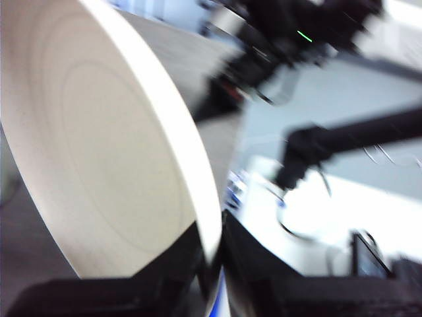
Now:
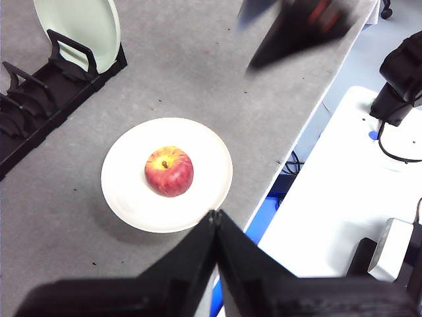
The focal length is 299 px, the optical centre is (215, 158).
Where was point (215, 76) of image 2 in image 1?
hidden
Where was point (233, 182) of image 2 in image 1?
hidden
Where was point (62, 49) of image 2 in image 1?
out of view
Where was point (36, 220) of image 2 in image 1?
out of view
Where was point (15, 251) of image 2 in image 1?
out of view
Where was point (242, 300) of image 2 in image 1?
on the gripper
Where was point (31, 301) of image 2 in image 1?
on the gripper
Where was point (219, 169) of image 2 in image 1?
hidden
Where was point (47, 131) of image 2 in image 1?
out of view
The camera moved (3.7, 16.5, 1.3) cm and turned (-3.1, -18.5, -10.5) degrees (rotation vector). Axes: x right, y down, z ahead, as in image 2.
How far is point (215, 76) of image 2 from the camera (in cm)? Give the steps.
Same point in image 1: hidden, so can't triangulate
Estimated depth ≈ 59.2 cm
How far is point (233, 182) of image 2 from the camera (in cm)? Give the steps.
Same point in image 1: hidden, so can't triangulate
Estimated depth ≈ 48.3 cm
